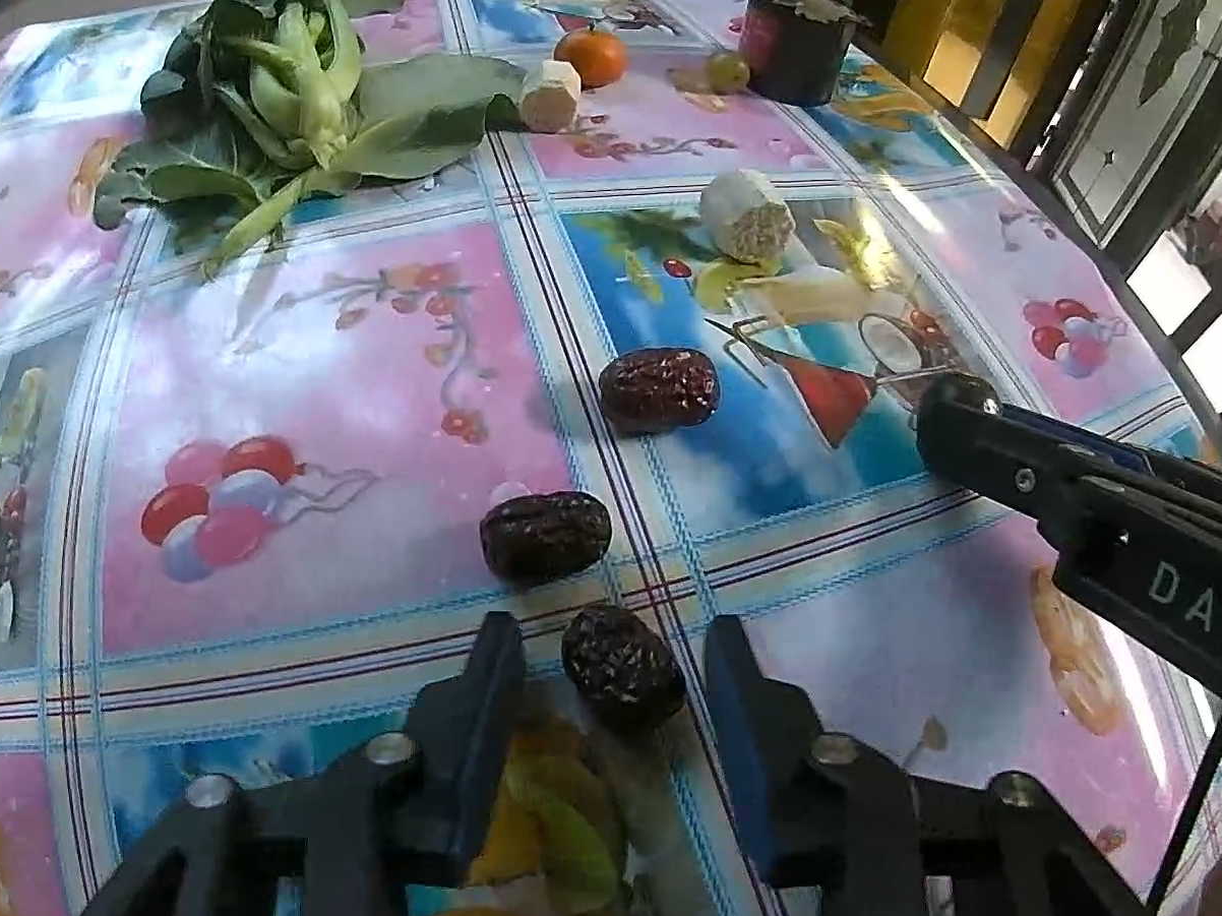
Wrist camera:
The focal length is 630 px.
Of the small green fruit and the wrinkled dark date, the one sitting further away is the small green fruit.
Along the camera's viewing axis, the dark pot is 9in out.
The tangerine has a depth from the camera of 9in.
